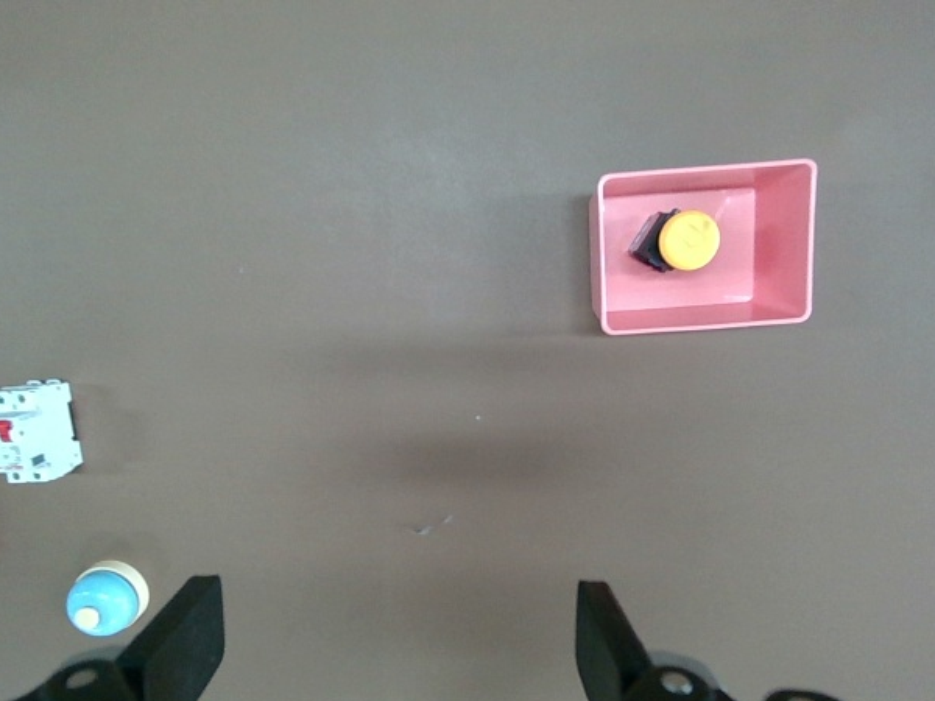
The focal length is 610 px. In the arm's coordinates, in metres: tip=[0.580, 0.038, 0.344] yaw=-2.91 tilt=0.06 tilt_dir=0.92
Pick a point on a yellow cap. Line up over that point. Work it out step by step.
Yellow cap: at (688, 237)
Spot straight below the gripper: (447, 383)
Error right in the picture ≈ 0.165 m
Error up in the picture ≈ 0.111 m
Picture right, in the arm's axes = (cos(yaw), sin(yaw)) = (cos(-2.91), sin(-2.91)) = (-0.973, -0.230)
Picture up, in the arm's axes = (-sin(yaw), cos(yaw)) = (0.230, -0.973)
Move = error right · picture right + error up · picture up = 0.165 · (-0.973, -0.230) + 0.111 · (0.230, -0.973) = (-0.135, -0.146) m
Goal = tip + move = (0.580, 0.038) + (-0.135, -0.146) = (0.445, -0.108) m
Distance to move = √((-0.135)² + (-0.146)²) = 0.199 m
Already lined up (within 0.02 m)? 0.199 ≥ 0.02, so no
